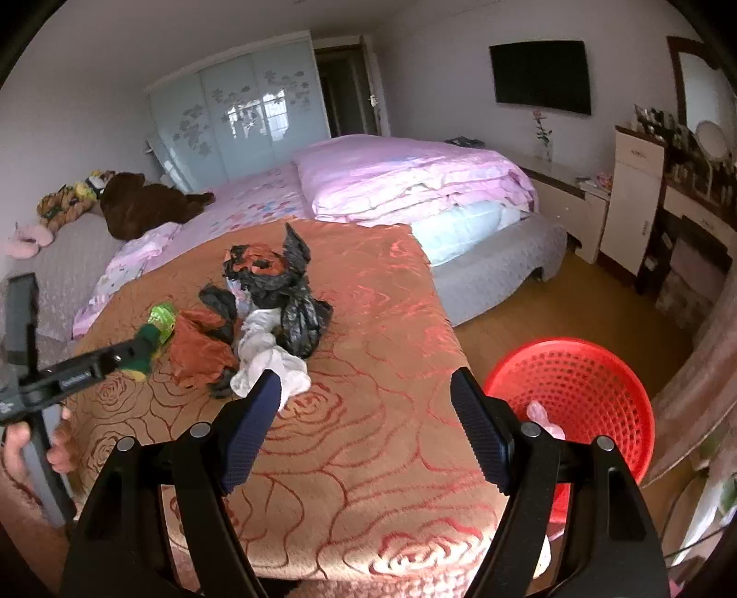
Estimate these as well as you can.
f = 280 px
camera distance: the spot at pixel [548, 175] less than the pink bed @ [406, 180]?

Nope

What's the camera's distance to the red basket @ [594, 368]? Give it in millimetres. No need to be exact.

242 mm

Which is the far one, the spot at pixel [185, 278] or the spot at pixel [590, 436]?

The spot at pixel [185, 278]

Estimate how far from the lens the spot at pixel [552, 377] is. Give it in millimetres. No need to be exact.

283 mm

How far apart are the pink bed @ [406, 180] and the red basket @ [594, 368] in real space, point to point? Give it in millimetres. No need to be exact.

741 mm

